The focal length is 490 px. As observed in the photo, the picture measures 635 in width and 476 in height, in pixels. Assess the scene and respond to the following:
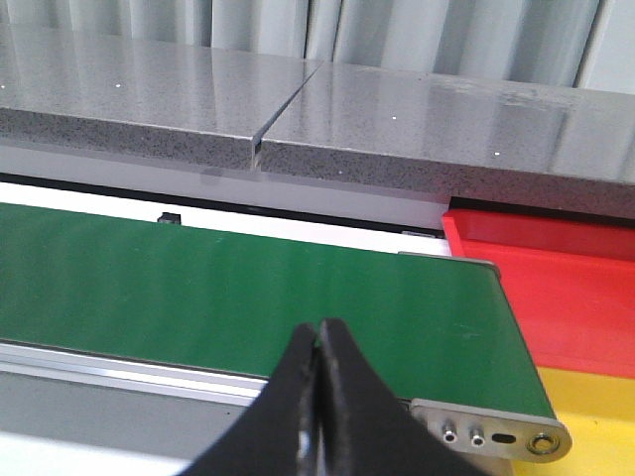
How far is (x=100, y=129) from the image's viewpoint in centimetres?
54.6

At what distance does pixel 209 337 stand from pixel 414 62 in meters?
1.003

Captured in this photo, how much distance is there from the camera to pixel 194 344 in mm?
274

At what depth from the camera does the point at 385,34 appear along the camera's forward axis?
1127 mm

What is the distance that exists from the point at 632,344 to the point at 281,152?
0.373 metres

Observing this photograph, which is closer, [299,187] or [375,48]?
[299,187]

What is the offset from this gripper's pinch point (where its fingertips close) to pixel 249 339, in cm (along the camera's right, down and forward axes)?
(-4.0, 3.3, 16.5)

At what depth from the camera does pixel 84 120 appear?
0.544 metres

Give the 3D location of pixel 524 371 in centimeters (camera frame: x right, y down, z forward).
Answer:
(11.8, 8.1, 27.7)

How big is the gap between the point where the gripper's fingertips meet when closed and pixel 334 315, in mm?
192

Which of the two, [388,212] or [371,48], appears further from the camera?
[371,48]

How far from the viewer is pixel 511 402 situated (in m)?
0.255

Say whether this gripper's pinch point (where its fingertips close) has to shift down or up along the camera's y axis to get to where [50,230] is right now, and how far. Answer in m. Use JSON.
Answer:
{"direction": "up", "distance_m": 0.029}

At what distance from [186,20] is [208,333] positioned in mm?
1023

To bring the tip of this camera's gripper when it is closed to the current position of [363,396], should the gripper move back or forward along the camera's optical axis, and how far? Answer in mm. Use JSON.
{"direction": "back", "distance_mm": 37}

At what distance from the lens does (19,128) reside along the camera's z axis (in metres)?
0.559

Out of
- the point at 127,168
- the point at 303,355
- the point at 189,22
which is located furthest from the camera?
the point at 189,22

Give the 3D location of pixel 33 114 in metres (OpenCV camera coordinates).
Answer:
(-0.313, -0.125, 0.549)

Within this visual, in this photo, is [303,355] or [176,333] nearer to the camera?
[303,355]

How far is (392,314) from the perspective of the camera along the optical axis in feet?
1.027

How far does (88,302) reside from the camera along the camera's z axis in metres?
0.298

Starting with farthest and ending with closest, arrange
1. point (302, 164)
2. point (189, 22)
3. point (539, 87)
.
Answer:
point (189, 22) > point (539, 87) > point (302, 164)

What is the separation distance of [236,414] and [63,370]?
9.6cm

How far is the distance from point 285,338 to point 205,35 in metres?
1.043

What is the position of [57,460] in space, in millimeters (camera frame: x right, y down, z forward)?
(-148, 134, 282)

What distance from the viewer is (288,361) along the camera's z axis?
93 millimetres

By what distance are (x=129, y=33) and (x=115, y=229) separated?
0.954 metres
